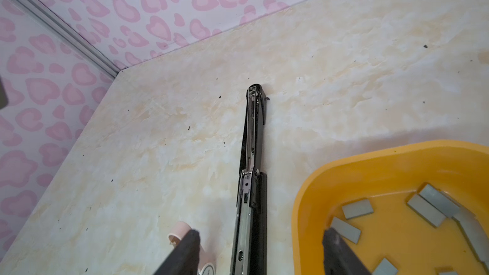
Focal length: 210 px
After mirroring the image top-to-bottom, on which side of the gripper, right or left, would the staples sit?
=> Right.
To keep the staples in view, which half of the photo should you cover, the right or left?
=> Left.
